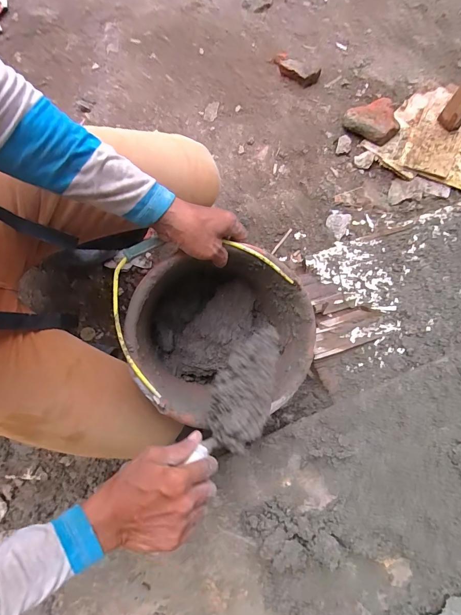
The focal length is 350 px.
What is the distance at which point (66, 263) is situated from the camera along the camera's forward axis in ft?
2.608

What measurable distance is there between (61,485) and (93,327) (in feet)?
1.029

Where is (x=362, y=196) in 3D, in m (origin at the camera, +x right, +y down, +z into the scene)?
(0.321, -0.265, 0.853)

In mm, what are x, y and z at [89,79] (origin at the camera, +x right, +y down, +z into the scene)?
(-392, -633, 1011)

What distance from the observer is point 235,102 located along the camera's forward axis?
37.94 inches

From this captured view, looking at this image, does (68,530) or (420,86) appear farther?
(420,86)

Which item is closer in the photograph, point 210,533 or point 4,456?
point 210,533

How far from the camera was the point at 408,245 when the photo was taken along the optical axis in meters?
0.780

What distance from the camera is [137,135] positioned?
0.550 meters

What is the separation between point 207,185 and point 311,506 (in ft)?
1.835

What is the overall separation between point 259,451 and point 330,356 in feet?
0.739

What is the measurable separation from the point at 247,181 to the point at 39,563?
2.639 ft

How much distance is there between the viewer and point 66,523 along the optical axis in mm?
346

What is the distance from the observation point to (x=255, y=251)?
1.635 ft

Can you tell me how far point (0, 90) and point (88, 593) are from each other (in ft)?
2.228

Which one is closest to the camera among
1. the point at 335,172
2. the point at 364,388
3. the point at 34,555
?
the point at 34,555

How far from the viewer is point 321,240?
812 millimetres

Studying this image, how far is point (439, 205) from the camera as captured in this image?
0.830m

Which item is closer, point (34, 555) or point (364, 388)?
point (34, 555)

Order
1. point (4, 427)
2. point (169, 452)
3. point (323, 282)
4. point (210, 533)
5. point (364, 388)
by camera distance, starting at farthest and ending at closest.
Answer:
1. point (323, 282)
2. point (364, 388)
3. point (210, 533)
4. point (4, 427)
5. point (169, 452)

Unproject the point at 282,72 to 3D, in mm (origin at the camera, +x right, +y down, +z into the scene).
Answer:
(144, -640, 986)

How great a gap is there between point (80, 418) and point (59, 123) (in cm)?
37.3

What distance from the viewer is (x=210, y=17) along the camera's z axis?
1093mm
